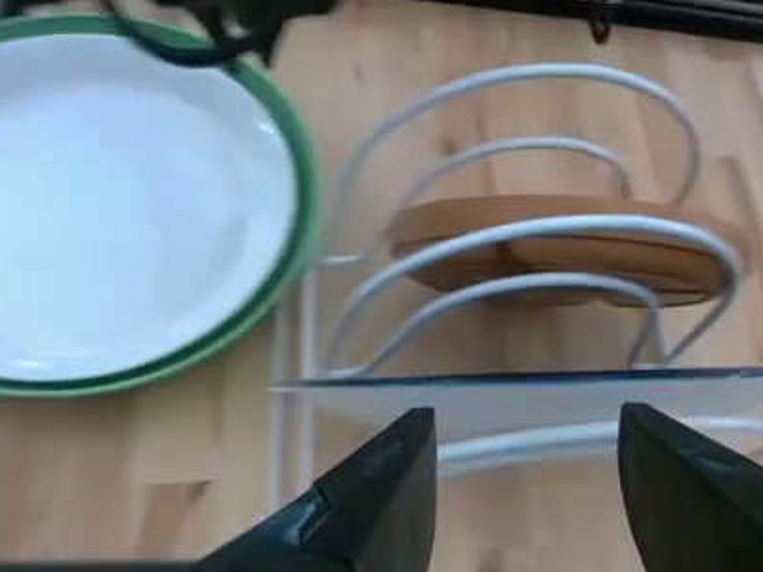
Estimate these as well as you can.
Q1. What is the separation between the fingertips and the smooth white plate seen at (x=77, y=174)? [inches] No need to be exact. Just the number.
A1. 15

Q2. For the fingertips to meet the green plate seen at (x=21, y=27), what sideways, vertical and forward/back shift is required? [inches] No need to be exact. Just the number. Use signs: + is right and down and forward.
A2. (-11, -4, 12)

